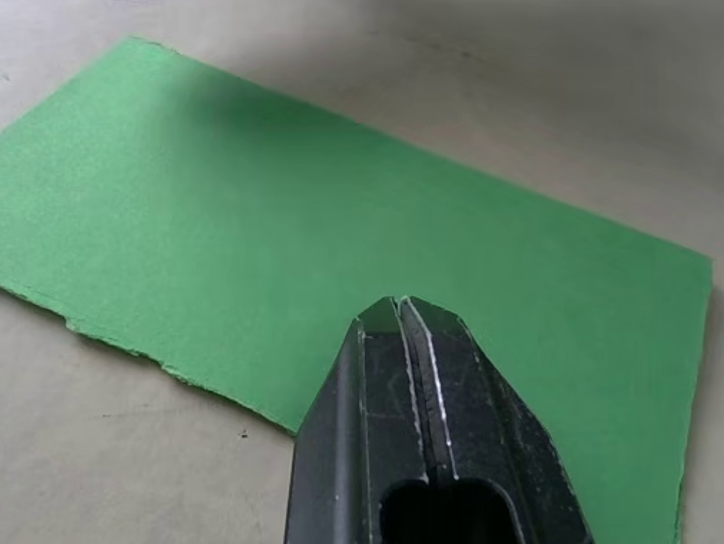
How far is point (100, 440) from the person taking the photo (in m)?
0.091

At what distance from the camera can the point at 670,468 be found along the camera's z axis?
91 mm

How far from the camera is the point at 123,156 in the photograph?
0.123m

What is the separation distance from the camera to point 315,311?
0.339 feet

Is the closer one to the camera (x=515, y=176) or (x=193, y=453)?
(x=193, y=453)

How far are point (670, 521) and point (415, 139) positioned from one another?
0.091m

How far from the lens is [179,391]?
95 mm

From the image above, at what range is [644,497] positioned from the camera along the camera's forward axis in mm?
88

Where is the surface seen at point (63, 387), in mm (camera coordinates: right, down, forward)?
(-51, 20, 95)

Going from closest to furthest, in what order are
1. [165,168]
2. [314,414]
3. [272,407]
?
[314,414], [272,407], [165,168]

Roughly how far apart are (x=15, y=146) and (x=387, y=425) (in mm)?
110

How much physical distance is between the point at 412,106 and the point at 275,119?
1.35 inches

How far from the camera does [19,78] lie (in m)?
0.140

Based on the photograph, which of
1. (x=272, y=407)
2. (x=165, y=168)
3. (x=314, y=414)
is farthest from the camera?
(x=165, y=168)

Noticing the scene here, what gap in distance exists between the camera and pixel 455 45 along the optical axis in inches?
6.30

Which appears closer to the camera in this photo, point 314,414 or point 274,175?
point 314,414

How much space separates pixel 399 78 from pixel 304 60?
26 mm

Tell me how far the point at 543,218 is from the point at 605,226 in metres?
0.013

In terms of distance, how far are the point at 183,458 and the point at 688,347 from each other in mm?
92

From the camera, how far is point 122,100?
0.443ft

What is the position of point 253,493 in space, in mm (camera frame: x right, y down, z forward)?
(-17, 35, 88)

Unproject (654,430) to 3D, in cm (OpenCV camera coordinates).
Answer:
(4.9, 2.7, 9.5)

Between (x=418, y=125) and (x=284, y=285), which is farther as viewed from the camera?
(x=418, y=125)
